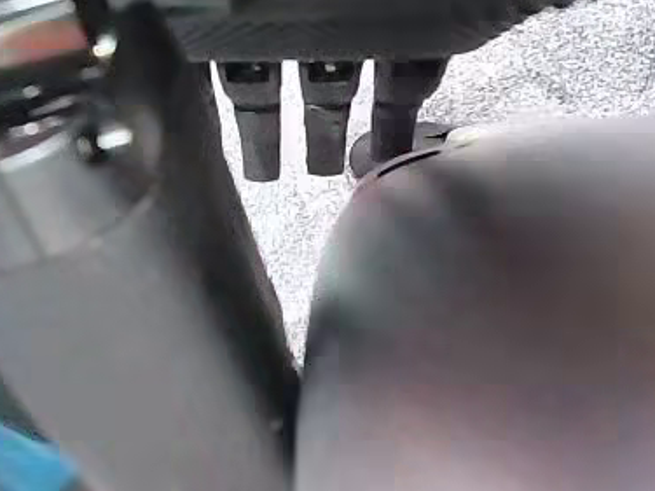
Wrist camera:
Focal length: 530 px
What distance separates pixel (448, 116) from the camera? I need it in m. The estimated depth of pixel (448, 116) from the camera is 0.648 m.
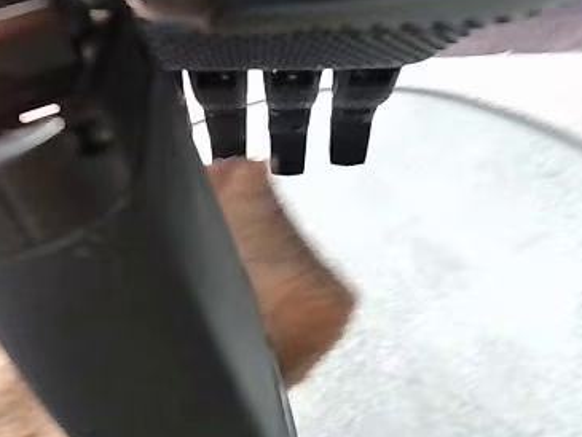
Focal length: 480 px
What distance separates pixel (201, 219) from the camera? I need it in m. The estimated depth of pixel (201, 219) from the camera is 0.070 m.
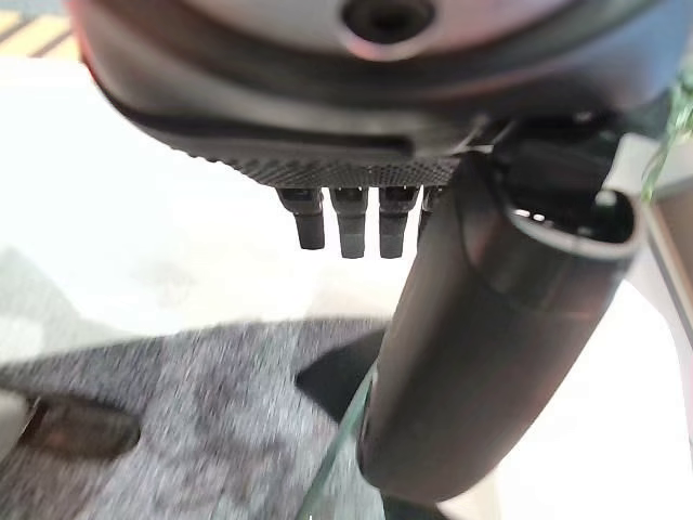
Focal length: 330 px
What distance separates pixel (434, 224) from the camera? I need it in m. The estimated depth of pixel (434, 224) from the camera is 0.070 m.
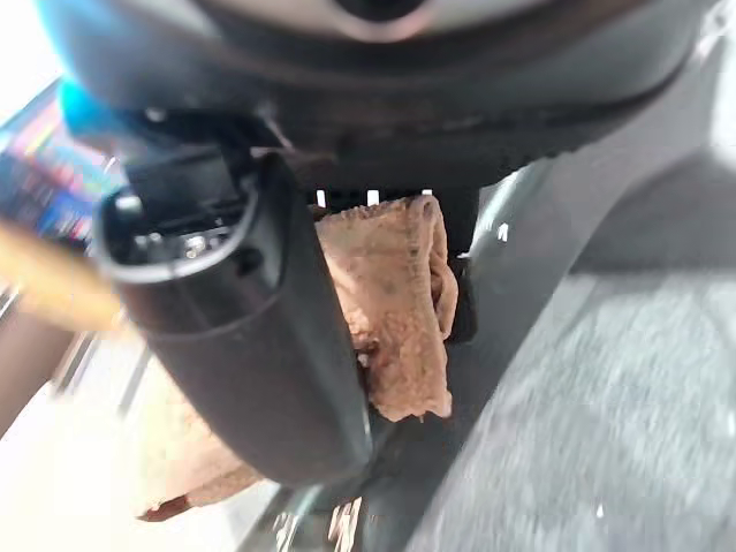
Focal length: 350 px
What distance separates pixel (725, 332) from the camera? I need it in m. The estimated depth of pixel (725, 332) from the camera is 0.119 m.
